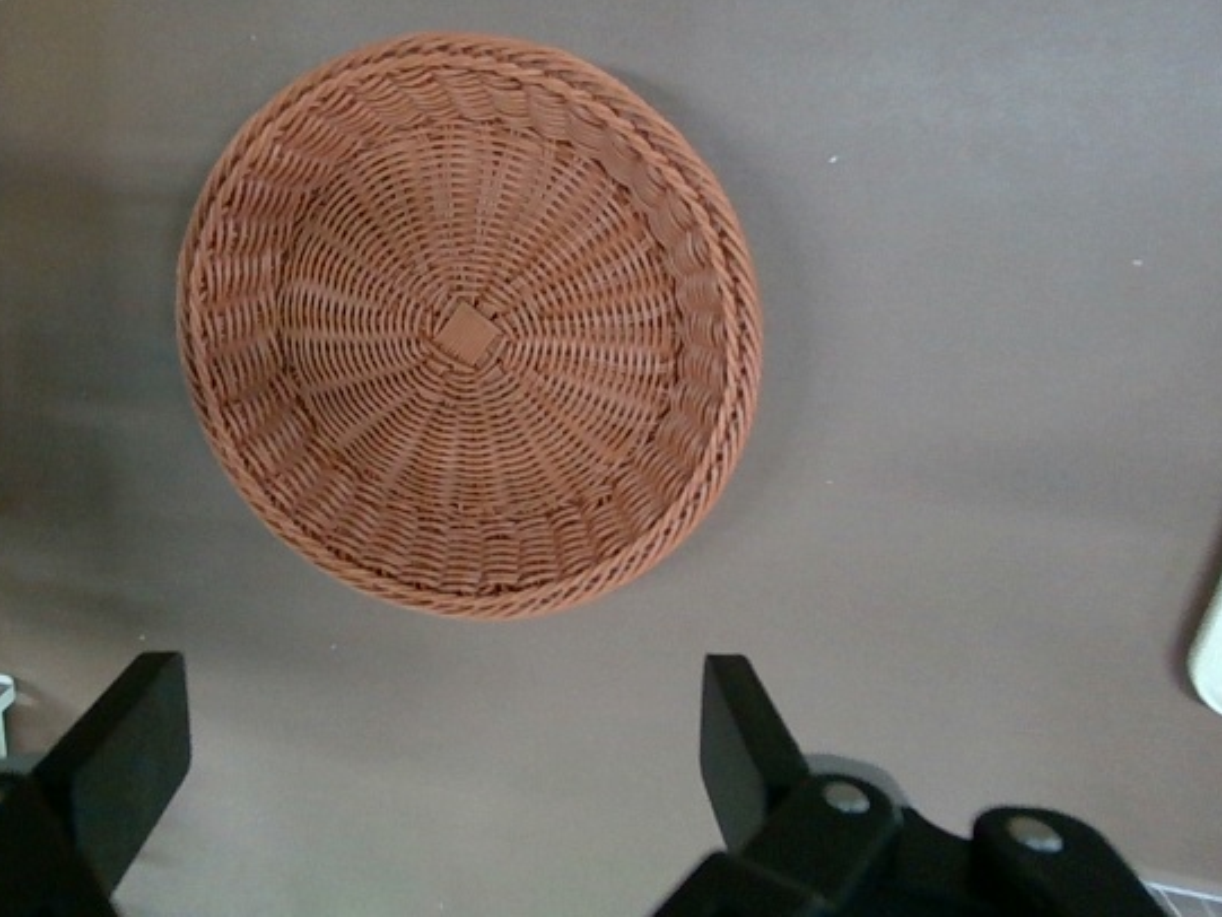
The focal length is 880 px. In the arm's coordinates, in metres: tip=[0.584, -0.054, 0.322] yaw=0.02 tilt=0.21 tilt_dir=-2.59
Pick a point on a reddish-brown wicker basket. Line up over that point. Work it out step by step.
Reddish-brown wicker basket: at (473, 317)
Spot straight below the gripper: (595, 332)
Offset right in the image: about -0.066 m
Offset up in the image: about 0.005 m
Image right, in the arm's axes = (cos(yaw), sin(yaw)) = (cos(0.02), sin(0.02)) = (1.000, 0.020)
Image up, in the arm's axes = (-sin(yaw), cos(yaw)) = (-0.020, 1.000)
Move = offset right * image right + offset up * image up = -0.066 * (1.000, 0.020) + 0.005 * (-0.020, 1.000) = (-0.066, 0.004) m
Target = tip + move = (0.584, -0.054) + (-0.066, 0.004) = (0.518, -0.050) m
Length of the move = sqrt((-0.066)^2 + 0.004^2) = 0.066 m
Lined up already (within 0.02 m)? 0.066 >= 0.02, so no
